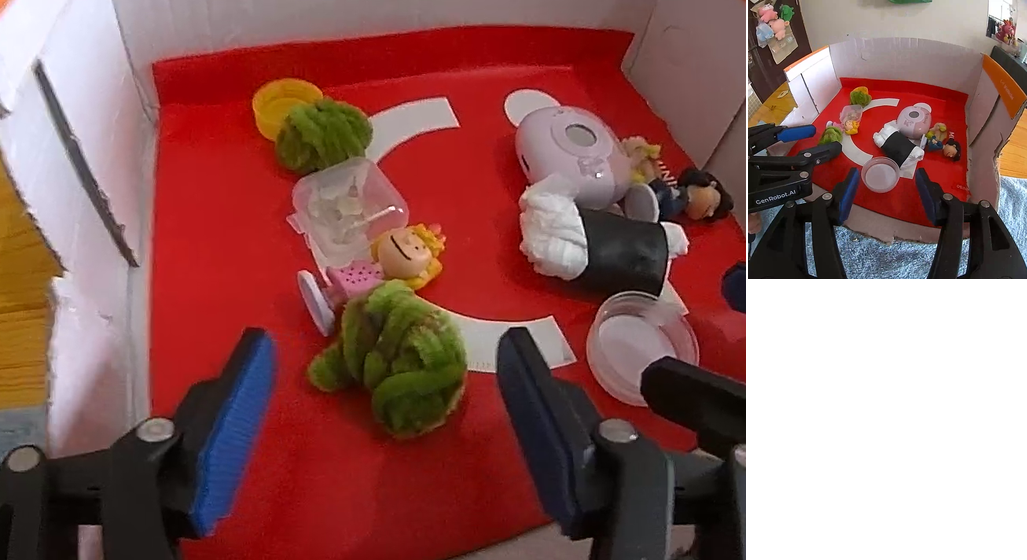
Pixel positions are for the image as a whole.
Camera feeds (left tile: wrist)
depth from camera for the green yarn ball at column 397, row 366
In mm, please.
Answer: Estimated at 118 mm.
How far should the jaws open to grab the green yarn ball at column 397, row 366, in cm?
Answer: My estimate is 4.0 cm.
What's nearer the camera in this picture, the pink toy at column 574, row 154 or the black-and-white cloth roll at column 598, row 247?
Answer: It's the black-and-white cloth roll.
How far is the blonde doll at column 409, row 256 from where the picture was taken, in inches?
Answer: The blonde doll at column 409, row 256 sits about 5.9 in away.
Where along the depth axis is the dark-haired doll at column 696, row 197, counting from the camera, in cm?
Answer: Roughly 17.8 cm.
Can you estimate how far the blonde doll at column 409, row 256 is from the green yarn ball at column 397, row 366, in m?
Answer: Roughly 0.040 m.
